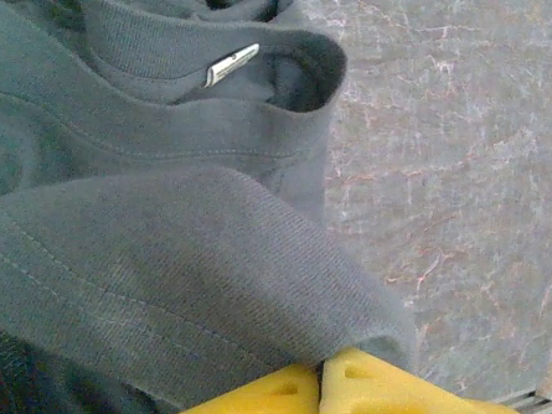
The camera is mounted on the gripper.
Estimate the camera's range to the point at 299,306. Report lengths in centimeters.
8.9 centimeters.

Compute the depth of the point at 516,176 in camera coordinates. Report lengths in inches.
20.4 inches.

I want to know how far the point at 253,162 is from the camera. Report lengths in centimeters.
21.7 centimeters.

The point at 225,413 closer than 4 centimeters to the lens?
No.

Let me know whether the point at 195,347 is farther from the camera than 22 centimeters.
No.

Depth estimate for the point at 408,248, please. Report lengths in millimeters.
414 millimeters.

